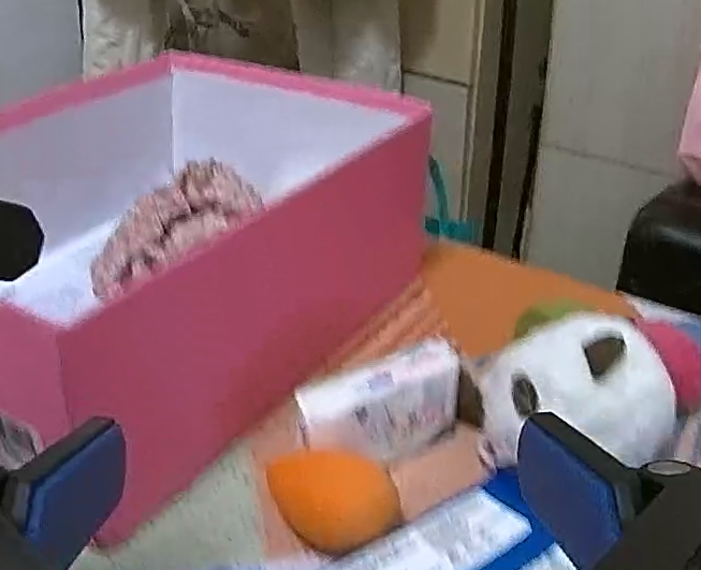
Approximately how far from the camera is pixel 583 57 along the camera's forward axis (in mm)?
1094

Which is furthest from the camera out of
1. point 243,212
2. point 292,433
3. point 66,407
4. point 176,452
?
point 243,212

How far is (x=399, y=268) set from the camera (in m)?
0.48

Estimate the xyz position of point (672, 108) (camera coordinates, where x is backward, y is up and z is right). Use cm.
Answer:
(-105.0, 24.5, 45.8)

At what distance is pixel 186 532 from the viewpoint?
1.016 ft

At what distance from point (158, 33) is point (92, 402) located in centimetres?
92.9

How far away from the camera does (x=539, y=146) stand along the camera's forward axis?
122.0 cm

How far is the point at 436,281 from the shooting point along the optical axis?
50.1 centimetres

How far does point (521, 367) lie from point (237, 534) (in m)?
0.14

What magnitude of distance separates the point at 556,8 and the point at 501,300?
75.9 centimetres

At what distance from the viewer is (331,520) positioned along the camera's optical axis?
0.29 metres

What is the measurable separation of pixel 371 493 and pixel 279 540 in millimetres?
48

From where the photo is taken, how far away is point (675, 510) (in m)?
0.09

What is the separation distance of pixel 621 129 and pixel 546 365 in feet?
2.90

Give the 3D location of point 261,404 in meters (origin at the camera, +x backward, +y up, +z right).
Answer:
(-0.368, -0.055, -0.041)

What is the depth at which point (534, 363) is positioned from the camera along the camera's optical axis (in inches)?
12.83

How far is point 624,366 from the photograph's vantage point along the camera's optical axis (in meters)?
0.31

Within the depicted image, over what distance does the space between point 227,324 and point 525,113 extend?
1.04 metres

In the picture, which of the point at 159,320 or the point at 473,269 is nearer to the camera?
the point at 159,320

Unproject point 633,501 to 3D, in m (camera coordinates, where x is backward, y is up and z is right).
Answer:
(-0.099, -0.029, 0.038)

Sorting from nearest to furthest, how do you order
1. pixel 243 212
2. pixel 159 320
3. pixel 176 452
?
pixel 159 320 < pixel 176 452 < pixel 243 212

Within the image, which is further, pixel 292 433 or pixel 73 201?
pixel 73 201
